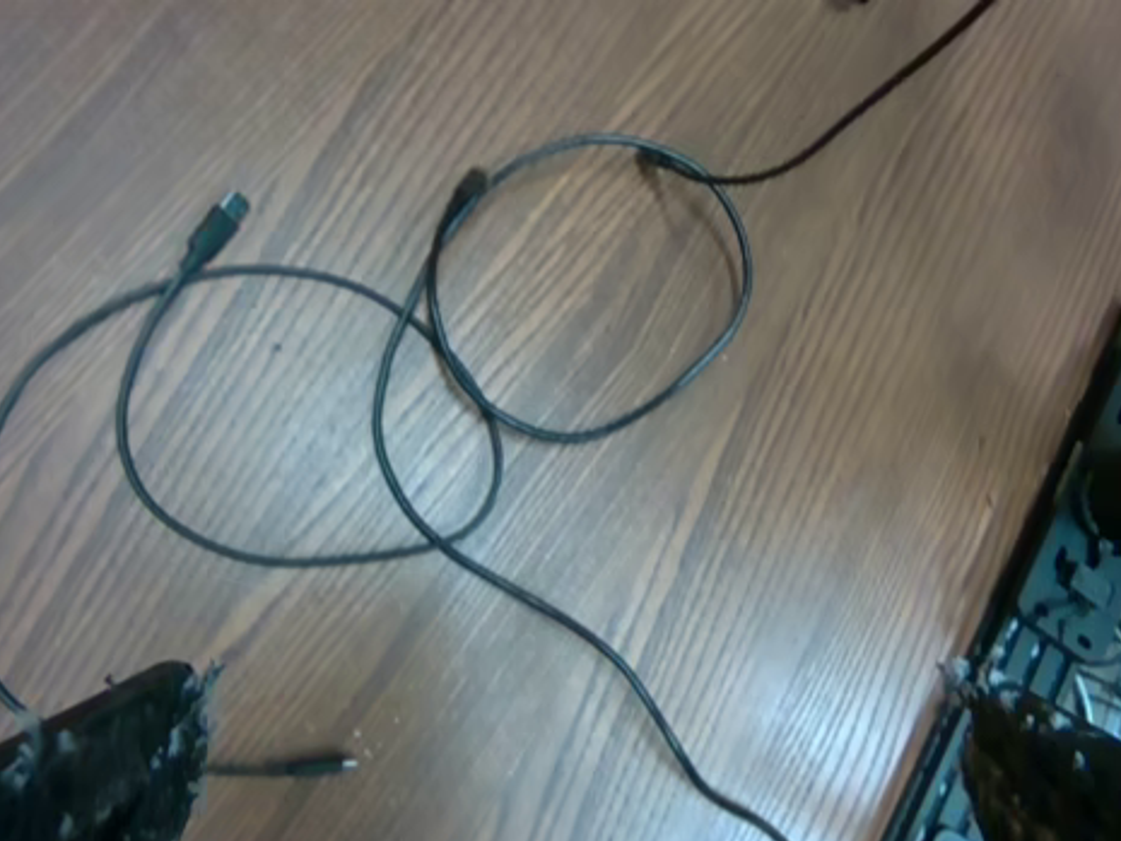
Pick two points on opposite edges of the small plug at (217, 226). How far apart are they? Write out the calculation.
True span ~ 5.0 cm
Edges: (182, 271), (242, 196)
Span in pixels = sqrt((242 - 182)**2 + (271 - 196)**2) = 96 px
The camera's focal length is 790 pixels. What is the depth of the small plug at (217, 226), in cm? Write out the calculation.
Distance from the camera = focal length * true span / span in pixels = 790 * 5.0 / 96 = 41.1 cm
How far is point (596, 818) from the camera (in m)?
0.413
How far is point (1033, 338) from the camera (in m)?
0.529
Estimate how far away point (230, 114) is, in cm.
41.9
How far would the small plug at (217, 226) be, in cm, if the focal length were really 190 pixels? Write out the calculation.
Distance from the camera = focal length * true span / span in pixels = 190 * 5.0 / 96 = 9.9 cm
